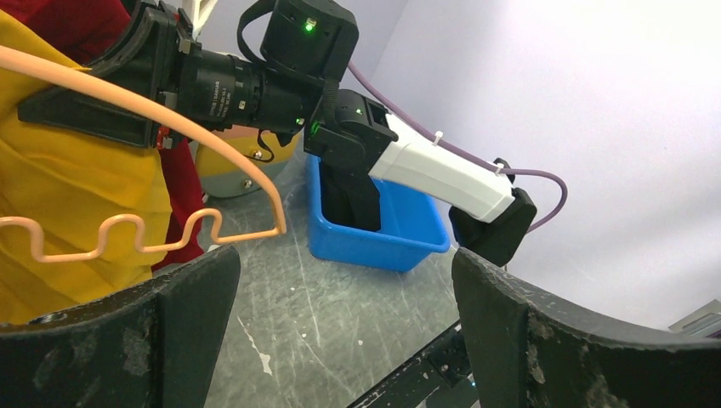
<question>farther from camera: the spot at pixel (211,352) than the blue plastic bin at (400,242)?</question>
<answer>no</answer>
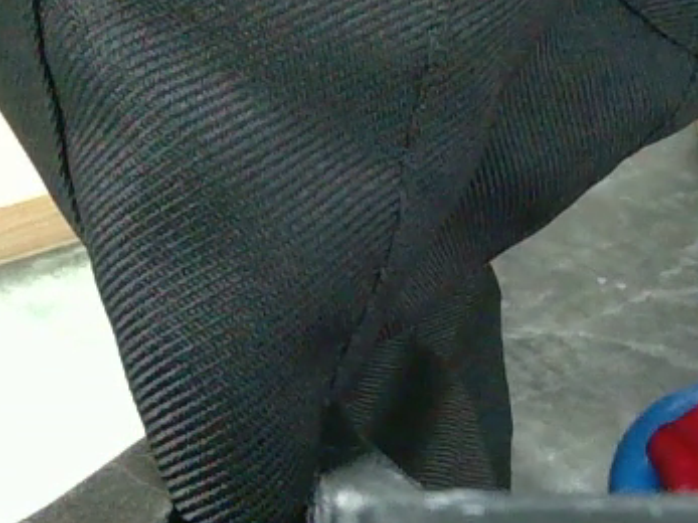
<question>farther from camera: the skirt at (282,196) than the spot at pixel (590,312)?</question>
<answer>no</answer>
